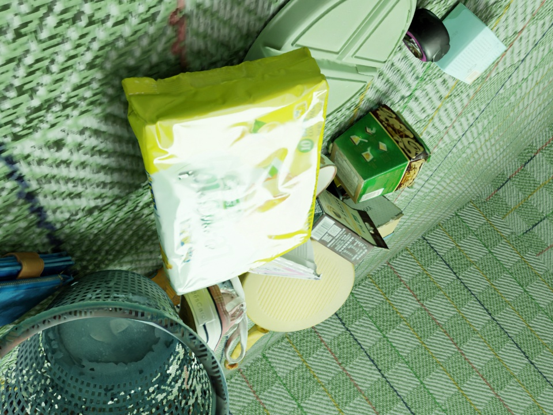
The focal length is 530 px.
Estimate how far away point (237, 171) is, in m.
0.450
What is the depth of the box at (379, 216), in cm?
94.9
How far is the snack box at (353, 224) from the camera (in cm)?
78.7
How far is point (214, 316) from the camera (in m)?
0.636
